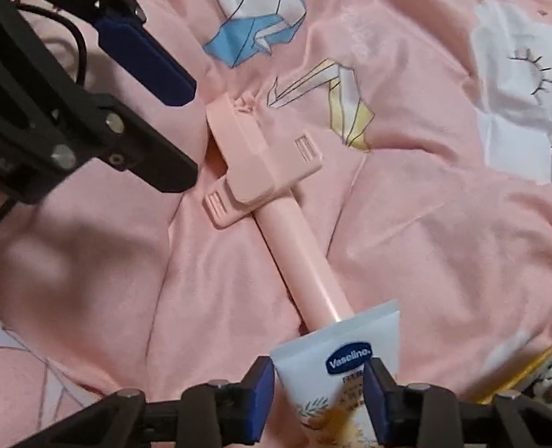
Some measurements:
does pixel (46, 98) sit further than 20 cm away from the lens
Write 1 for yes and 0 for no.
0
